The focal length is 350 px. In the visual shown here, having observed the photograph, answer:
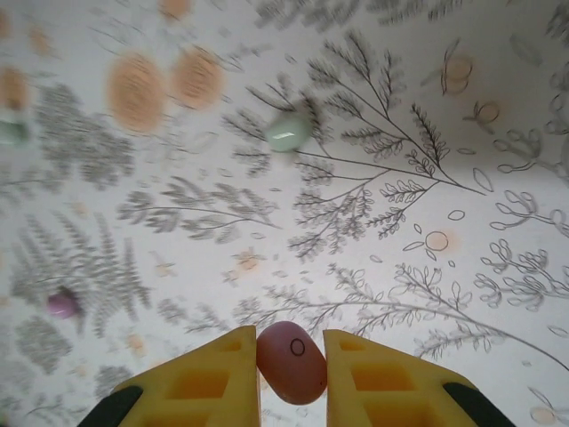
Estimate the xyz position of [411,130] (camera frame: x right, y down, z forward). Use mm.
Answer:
(51, -34, 143)

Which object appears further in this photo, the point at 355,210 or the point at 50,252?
the point at 50,252

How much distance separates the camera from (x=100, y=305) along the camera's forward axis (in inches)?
9.80

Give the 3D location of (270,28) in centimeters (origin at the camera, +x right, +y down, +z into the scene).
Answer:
(-0.7, -8.3, 15.4)

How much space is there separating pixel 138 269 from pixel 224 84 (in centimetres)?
13.2

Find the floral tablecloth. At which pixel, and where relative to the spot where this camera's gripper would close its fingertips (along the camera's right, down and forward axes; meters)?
(373, 222), offset (0.038, -0.031, 0.065)

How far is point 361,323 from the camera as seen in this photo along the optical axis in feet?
0.57

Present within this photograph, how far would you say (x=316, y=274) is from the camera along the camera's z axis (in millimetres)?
176

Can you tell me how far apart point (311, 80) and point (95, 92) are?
0.13 meters

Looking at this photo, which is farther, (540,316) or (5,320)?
(5,320)

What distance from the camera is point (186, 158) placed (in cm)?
18.9

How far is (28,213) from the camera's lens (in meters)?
0.26

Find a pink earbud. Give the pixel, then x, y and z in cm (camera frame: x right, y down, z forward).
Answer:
[292,366], at (0.1, 3.6, 8.1)

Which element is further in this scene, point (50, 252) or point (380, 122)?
point (50, 252)

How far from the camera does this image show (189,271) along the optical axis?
208 mm

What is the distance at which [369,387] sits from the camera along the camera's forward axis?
7.2cm

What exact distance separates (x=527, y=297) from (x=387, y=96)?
3.97 inches

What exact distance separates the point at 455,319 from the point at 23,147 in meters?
0.29

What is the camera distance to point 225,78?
0.17 meters
